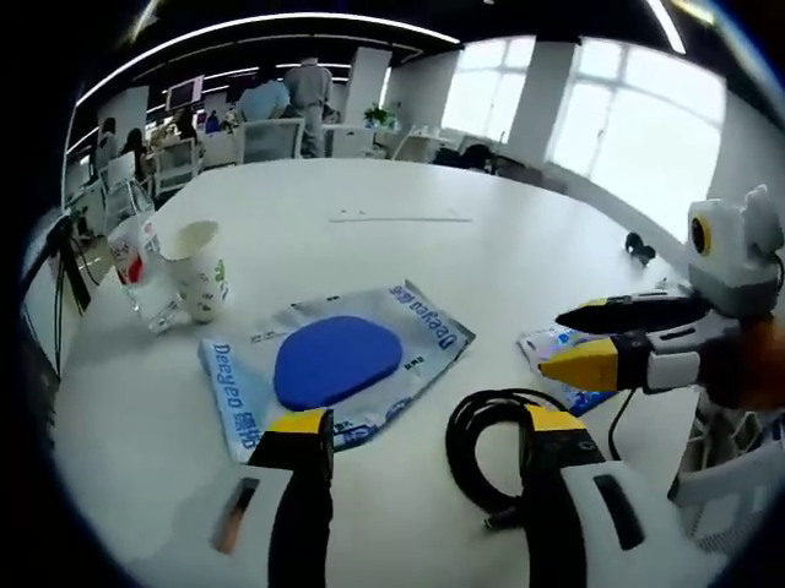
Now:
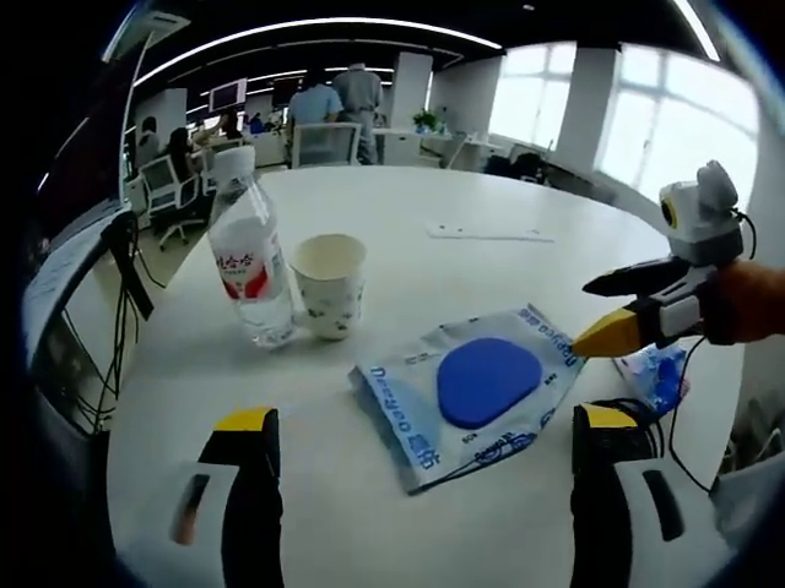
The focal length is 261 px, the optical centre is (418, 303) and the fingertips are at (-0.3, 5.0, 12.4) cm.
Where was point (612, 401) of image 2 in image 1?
[503, 392]
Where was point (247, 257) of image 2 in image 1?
[125, 246]
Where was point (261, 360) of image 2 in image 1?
[151, 343]
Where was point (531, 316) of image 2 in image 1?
[405, 293]
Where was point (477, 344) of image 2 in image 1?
[330, 323]
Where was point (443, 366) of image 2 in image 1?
[286, 345]
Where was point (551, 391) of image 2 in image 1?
[411, 377]
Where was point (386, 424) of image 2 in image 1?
[215, 399]
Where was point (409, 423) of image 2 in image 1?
[241, 400]
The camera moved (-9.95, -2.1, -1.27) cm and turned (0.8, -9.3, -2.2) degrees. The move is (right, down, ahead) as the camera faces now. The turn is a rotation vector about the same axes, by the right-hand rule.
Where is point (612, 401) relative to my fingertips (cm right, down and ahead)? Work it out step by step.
In image 1: (503, 392)
Lens distortion: too large to triangulate
Depth by eye ≈ 20.3 cm
Right of the camera ≈ 20.4 cm
Down from the camera ≈ 10.3 cm
Offset = (right, down, depth) - fingertips = (20.4, 10.3, 20.3) - (-0.3, 5.0, 12.4) = (20.7, 5.3, 7.9) cm
Between the fingers? no
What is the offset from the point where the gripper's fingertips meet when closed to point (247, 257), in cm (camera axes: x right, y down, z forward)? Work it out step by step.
In image 1: (125, 246)
Lens distortion: too large to triangulate
Depth by eye ≈ 15.5 cm
Right of the camera ≈ -12.2 cm
Down from the camera ≈ -3.2 cm
Offset = (right, down, depth) - fingertips = (-12.2, -3.2, 15.5) - (-0.3, 5.0, 12.4) = (-11.9, -8.2, 3.1) cm
Between the fingers? no
